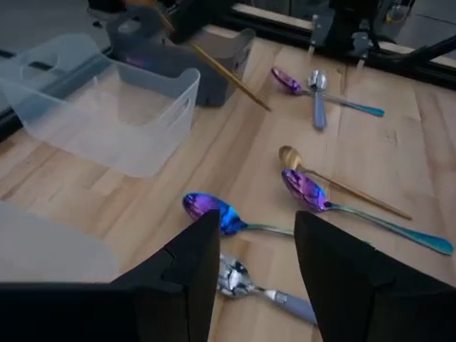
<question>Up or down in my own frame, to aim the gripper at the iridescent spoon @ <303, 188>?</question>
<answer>Move down.</answer>
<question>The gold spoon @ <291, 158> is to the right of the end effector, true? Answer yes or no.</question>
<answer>yes</answer>
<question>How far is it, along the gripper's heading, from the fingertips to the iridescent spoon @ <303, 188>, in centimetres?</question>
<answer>It's 22.0 centimetres.</answer>
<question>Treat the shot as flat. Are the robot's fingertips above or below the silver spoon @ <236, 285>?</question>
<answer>The robot's fingertips appear above the silver spoon @ <236, 285> in the shot.</answer>
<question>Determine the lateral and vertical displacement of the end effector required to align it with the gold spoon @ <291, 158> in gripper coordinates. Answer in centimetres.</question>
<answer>It's 5.9 centimetres right and 5.7 centimetres down.</answer>
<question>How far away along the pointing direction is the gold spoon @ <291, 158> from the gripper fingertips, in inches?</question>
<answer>10.7 inches more.</answer>
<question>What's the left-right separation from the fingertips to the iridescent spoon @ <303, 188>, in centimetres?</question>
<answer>About 6.5 centimetres right, I think.</answer>
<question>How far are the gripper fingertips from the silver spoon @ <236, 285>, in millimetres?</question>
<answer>The gap is 176 millimetres.</answer>
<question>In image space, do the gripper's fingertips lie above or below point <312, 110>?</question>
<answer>The gripper's fingertips appear below point <312, 110> in the picture.</answer>
